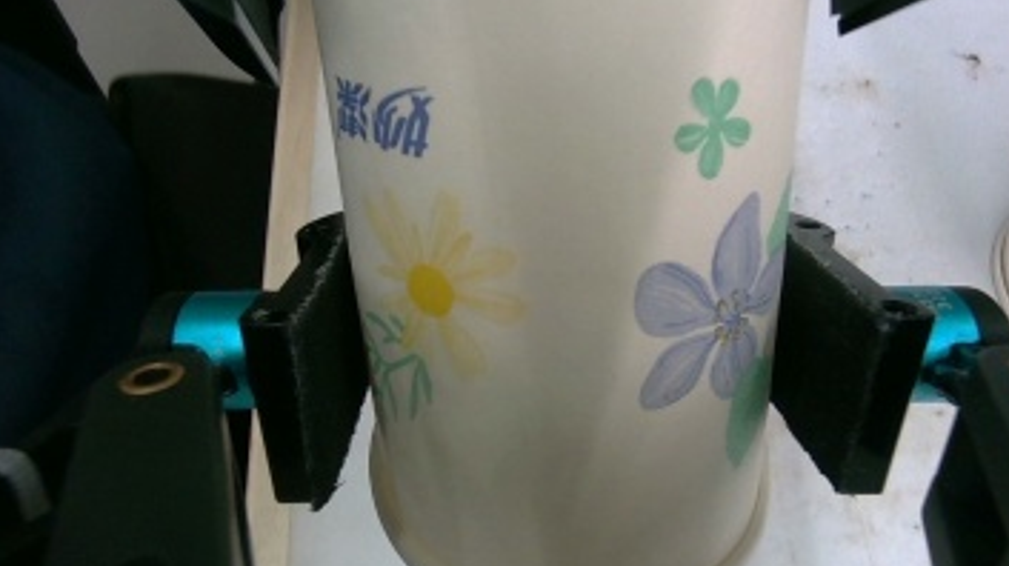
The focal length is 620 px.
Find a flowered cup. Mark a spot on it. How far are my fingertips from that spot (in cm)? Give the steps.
Where the fingertips would meet: at (557, 321), depth ≈ 11.2 cm
Flowered cup: at (561, 78), depth ≈ 6.2 cm
Forward = object depth - fingertip depth = 6.2 - 11.2 = -5.0 cm
Right of the fingertips ≈ -0.3 cm
Down from the fingertips ≈ -2.7 cm
Total distance = √(forward² + right² + down²) = √((-5.0)² + (-0.3)² + (-2.7)²) = 5.7 cm
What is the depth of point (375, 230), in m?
0.08
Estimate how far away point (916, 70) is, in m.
0.25
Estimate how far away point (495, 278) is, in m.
0.07
